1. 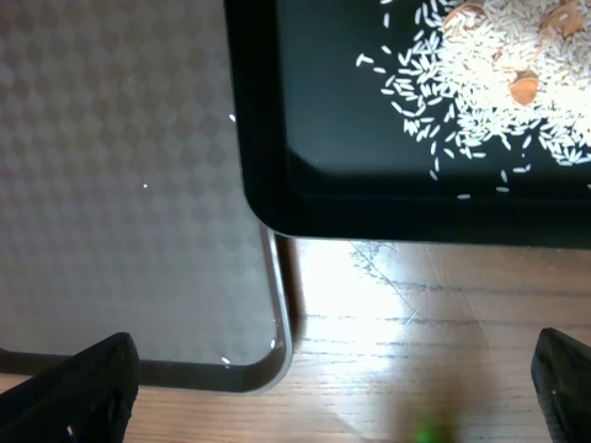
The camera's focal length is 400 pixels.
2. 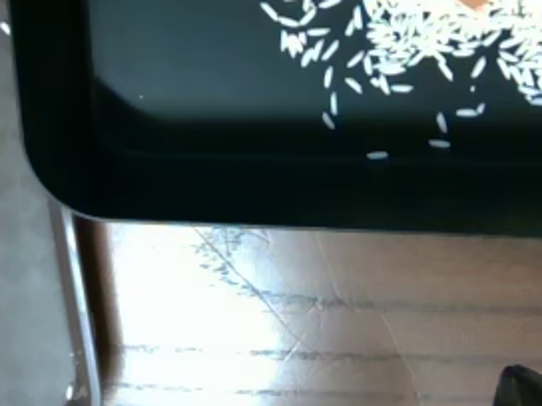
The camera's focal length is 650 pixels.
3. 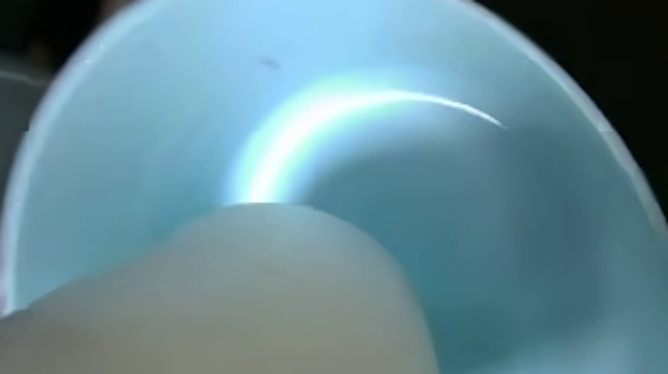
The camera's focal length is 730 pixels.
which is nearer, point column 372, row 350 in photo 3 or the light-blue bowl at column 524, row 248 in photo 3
point column 372, row 350 in photo 3

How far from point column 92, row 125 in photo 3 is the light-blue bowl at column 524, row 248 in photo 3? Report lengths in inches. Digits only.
3.1

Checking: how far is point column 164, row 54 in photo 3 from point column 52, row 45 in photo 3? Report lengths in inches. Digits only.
2.7

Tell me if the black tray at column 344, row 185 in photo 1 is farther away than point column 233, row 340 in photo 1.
No.

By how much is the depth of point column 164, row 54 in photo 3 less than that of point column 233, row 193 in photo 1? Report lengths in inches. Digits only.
4.7

